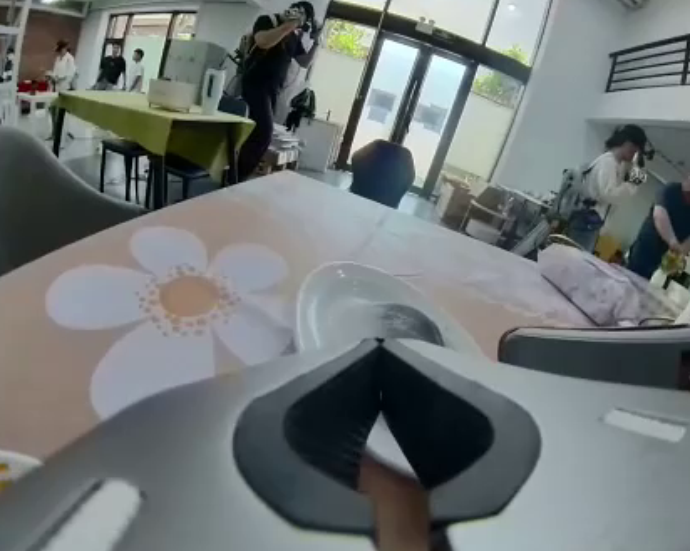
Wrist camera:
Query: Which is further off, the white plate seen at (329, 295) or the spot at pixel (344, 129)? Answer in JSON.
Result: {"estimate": "spot at pixel (344, 129)"}
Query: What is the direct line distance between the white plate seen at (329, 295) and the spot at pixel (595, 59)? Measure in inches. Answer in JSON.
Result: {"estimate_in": 213.3}
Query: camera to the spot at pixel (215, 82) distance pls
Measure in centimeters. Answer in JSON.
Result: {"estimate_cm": 88.5}
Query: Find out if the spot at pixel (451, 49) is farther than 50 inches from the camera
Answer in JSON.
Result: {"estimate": true}
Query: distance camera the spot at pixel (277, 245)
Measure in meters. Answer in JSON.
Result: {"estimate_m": 0.242}
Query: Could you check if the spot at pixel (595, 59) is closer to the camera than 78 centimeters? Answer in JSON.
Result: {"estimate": false}
